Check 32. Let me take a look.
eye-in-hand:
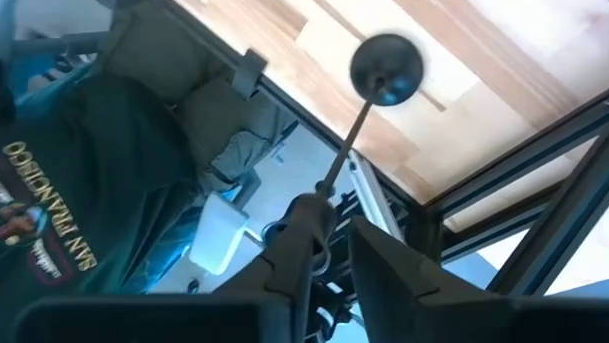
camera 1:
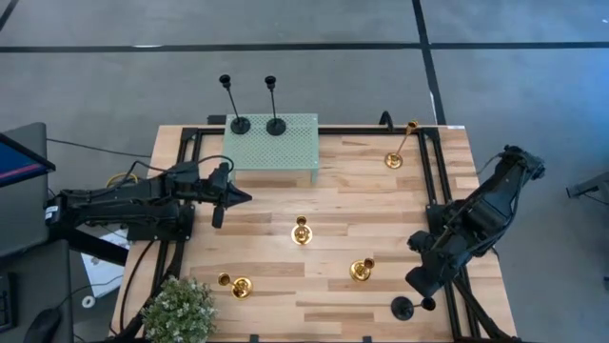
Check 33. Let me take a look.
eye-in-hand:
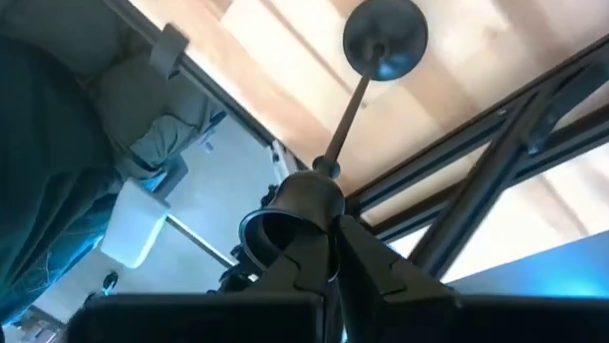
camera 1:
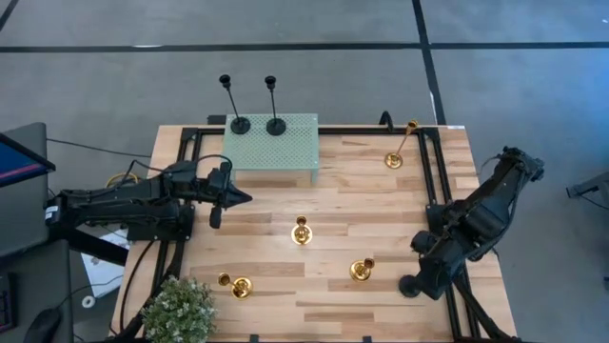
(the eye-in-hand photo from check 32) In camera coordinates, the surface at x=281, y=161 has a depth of 126.2 centimetres.
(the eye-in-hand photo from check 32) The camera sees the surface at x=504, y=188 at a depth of 33.5 centimetres.
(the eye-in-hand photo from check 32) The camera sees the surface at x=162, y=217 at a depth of 71.8 centimetres.
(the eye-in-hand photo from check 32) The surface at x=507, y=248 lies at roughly 35.8 centimetres from the camera.
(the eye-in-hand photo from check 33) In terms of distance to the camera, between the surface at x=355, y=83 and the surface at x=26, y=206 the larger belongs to the surface at x=26, y=206.
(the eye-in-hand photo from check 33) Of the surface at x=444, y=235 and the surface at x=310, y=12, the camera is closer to the surface at x=444, y=235.
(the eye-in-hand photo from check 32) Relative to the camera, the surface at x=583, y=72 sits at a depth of 26.1 centimetres.
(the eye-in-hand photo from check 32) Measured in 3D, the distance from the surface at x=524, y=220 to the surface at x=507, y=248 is 4.7 centimetres.
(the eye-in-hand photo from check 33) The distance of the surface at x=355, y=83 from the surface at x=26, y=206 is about 59.0 centimetres.
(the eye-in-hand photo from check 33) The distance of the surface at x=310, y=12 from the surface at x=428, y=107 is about 14.0 centimetres.
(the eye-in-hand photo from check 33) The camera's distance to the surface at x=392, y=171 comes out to 35.8 centimetres.
